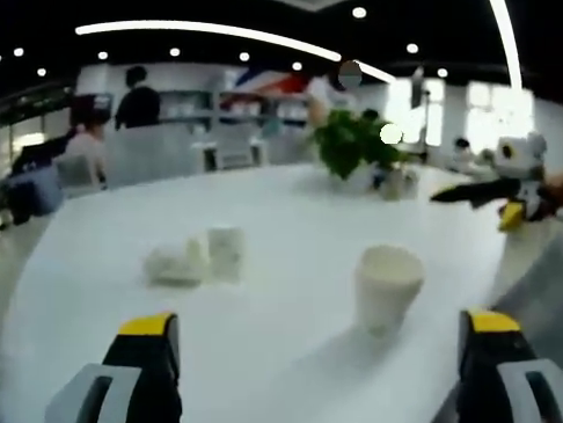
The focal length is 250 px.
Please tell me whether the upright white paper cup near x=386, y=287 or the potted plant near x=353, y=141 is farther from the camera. The potted plant
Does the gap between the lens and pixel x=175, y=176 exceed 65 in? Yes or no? No
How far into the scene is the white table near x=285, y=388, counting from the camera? 7.7 in
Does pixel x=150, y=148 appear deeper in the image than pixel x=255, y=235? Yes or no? Yes
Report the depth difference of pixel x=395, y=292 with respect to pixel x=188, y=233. -13.2 in
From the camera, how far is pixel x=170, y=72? 165.7 in
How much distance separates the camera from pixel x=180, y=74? 170.4 in
